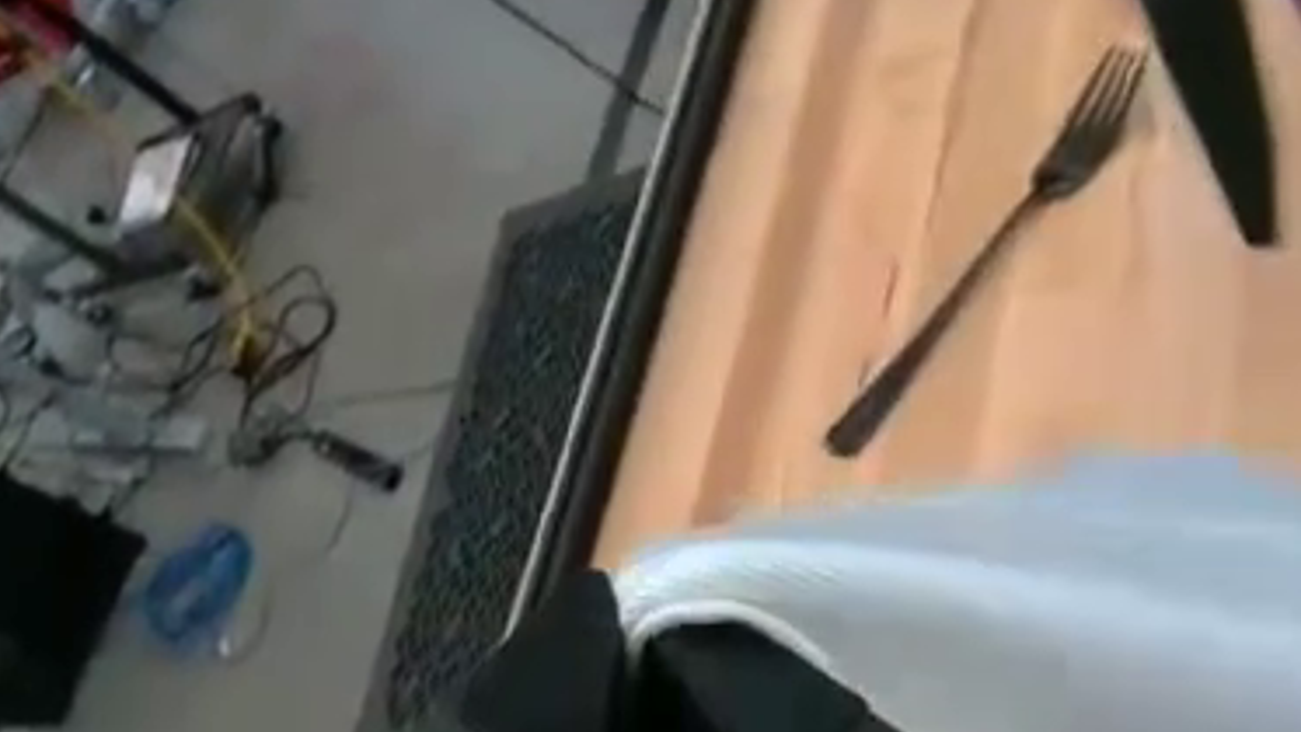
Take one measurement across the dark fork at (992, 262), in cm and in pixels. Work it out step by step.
Physical size ≈ 21.3 cm
Edge pixels: (849, 458), (1142, 59)
Size in pixels = √((1142 − 849)² + (458 − 59)²) = 495 px
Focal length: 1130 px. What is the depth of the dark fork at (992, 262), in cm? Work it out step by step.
Depth = focal length × physical size / size in pixels = 1130 × 21.3 / 495 = 48.6 cm
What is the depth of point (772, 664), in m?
0.082
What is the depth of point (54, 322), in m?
3.359
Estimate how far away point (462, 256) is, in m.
2.247
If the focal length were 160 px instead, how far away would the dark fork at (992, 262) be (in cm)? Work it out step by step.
Depth = focal length × physical size / size in pixels = 160 × 21.3 / 495 = 6.9 cm
